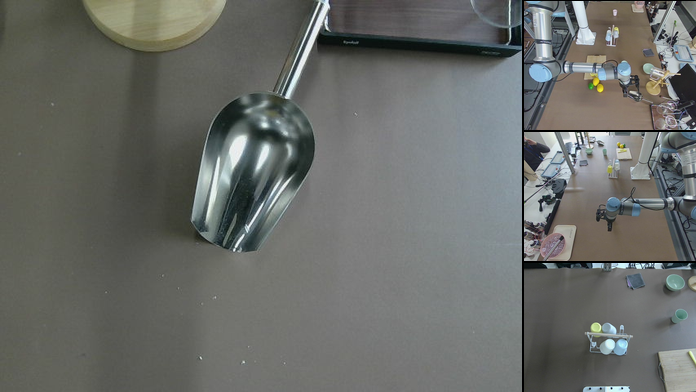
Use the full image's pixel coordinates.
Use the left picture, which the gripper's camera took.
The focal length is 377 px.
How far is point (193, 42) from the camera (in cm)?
38.6
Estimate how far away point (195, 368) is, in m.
0.346
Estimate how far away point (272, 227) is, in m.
0.339
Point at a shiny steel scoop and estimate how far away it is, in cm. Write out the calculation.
Position in the image: (253, 184)
Edges: (223, 109), (313, 135)
Apparent span = sqrt((313 - 223)**2 + (135 - 109)**2) = 94 px
True span ~ 8.3 cm
Distance = focal length * true span / apparent span = 377 * 8.3 / 94 = 33.3 cm
